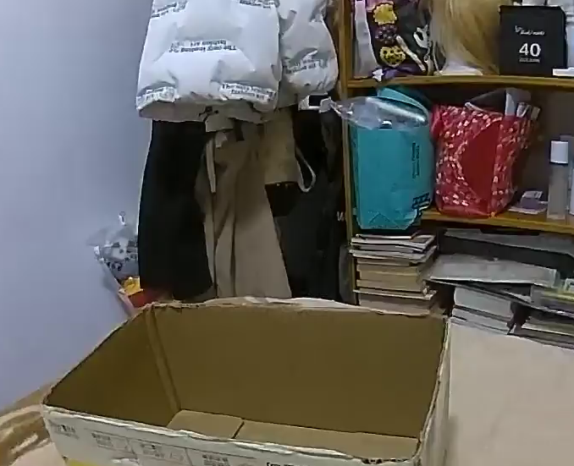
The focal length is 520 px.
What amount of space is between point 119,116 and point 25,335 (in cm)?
63.2

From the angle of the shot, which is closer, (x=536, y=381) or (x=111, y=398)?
(x=111, y=398)

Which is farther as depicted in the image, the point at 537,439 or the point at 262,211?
the point at 262,211

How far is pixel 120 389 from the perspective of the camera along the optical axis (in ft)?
1.252

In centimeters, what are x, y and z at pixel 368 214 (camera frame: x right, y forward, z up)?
(19.1, 123.8, 4.5)

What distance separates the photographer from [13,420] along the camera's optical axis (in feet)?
1.673

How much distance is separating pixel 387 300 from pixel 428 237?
19.3cm

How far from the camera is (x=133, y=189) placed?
1472mm

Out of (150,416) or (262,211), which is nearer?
(150,416)

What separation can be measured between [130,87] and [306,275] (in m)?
0.754

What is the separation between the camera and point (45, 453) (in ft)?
1.395

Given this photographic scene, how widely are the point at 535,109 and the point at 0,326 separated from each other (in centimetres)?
139.8

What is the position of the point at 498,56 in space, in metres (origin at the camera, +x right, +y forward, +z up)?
(0.439, 1.065, 0.420)

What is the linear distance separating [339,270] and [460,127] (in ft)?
1.588

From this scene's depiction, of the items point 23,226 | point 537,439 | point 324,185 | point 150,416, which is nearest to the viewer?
point 537,439

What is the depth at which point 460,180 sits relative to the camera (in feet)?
3.736

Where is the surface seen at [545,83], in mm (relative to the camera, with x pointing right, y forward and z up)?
(510, 975, 342)

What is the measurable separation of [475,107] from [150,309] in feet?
3.022

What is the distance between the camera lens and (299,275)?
1.406m

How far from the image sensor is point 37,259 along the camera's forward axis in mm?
1274

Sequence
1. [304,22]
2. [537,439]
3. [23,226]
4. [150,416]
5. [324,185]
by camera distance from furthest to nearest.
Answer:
[324,185] > [23,226] > [304,22] > [150,416] > [537,439]

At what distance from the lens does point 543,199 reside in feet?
3.714

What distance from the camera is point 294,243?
1398mm
